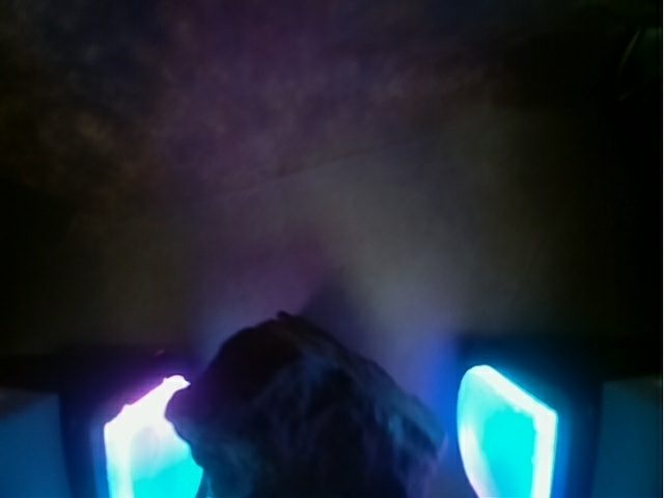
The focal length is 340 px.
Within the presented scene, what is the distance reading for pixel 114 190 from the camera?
2.72 inches

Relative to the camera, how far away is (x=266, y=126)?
6.7 centimetres

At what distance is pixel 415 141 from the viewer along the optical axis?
0.075 metres

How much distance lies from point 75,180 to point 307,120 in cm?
4.8

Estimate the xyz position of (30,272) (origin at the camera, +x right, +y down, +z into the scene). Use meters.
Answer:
(-0.062, 0.004, 0.070)

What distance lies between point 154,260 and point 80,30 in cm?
4.3

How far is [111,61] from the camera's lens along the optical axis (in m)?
0.050

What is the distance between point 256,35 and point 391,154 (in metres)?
0.036

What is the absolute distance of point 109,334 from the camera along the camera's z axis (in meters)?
0.070

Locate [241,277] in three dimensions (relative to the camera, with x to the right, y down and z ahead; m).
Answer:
(-0.016, 0.005, 0.071)

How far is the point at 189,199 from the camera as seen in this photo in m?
0.073

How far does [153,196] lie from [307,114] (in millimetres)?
37

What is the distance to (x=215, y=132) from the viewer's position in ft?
0.215

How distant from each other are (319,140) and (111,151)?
41 mm

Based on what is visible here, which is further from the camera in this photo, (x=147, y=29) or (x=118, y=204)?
(x=118, y=204)

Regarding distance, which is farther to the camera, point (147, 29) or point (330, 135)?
point (330, 135)

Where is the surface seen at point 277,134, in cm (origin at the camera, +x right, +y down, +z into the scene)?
(-0.8, -2.4, 6.9)

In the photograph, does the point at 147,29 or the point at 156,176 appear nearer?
the point at 147,29

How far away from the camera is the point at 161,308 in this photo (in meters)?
0.070

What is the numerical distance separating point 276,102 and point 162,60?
0.068 feet

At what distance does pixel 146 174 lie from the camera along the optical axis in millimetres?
68
